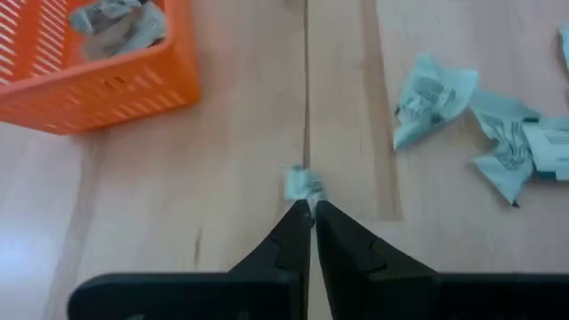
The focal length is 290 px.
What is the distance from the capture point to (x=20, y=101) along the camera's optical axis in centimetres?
12.8

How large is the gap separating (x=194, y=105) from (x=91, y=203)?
3.10 inches

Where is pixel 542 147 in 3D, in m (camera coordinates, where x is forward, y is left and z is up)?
(0.132, -0.118, 0.007)

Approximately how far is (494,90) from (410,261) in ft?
0.447

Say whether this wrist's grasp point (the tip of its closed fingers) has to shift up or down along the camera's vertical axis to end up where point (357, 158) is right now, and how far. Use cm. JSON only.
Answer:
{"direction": "up", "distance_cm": 2.1}

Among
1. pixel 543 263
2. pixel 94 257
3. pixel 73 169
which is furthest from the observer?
pixel 73 169

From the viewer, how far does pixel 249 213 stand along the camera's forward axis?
145mm

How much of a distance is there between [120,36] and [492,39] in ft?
0.751

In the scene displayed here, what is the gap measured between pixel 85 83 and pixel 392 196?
0.151 m

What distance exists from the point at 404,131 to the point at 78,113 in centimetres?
16.7

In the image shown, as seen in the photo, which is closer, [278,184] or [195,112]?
[278,184]

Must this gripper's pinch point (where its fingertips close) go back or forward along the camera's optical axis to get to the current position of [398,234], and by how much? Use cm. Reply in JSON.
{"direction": "forward", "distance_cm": 2.3}

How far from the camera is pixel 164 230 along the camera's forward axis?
0.482ft

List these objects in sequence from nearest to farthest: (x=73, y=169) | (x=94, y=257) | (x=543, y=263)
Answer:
1. (x=543, y=263)
2. (x=94, y=257)
3. (x=73, y=169)

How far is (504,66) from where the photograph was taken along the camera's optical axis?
15.6 centimetres

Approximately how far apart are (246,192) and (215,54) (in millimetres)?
95

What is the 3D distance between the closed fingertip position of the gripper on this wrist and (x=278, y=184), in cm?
4.2

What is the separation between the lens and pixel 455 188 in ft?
0.447

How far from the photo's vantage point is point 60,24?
7.76 inches

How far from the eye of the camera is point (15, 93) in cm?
12.1

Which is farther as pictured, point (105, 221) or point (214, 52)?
point (214, 52)

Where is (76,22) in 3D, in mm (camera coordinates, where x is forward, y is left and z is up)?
(180, 134, 89)

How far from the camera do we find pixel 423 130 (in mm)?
142

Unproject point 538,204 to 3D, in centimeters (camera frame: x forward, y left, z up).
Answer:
(12.9, -11.4, -1.9)

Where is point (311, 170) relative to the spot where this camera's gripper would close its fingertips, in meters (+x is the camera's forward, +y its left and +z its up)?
(0.039, -0.002, 0.015)

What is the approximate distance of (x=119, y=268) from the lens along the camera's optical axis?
143 millimetres
